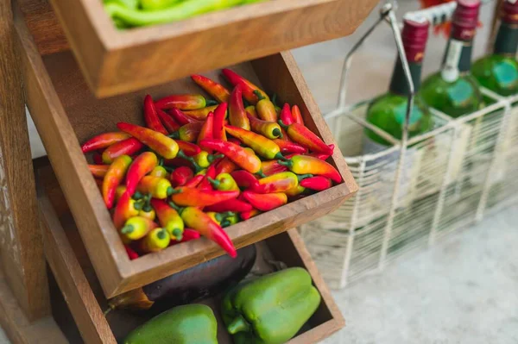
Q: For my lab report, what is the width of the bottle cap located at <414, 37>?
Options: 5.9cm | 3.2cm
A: 3.2cm
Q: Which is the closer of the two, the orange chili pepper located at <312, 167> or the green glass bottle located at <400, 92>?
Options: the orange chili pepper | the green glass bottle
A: the orange chili pepper
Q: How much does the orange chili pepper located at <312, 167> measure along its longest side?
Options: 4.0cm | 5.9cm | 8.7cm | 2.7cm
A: 5.9cm
